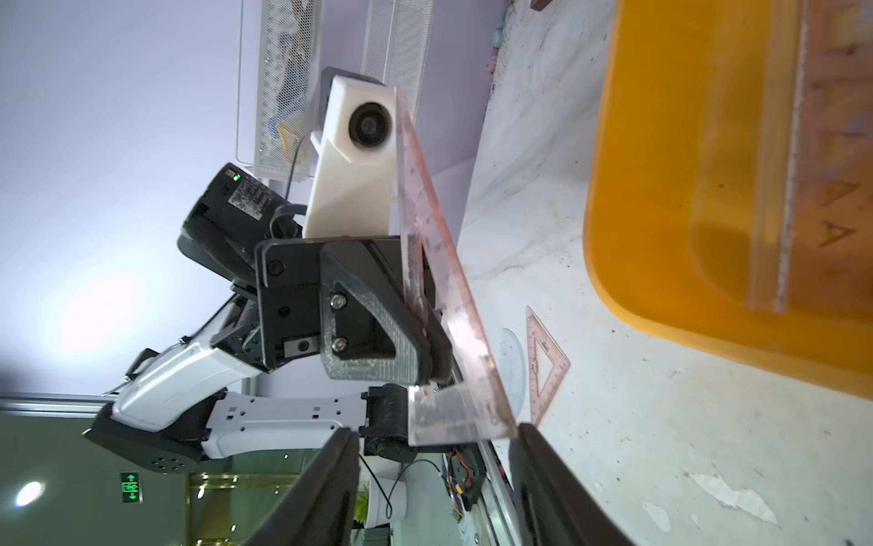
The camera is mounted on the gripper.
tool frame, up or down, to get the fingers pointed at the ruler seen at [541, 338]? Go down.
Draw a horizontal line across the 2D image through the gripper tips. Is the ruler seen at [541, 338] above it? Yes.
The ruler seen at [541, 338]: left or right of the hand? Right, no doubt.
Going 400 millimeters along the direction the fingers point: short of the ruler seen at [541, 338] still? No.
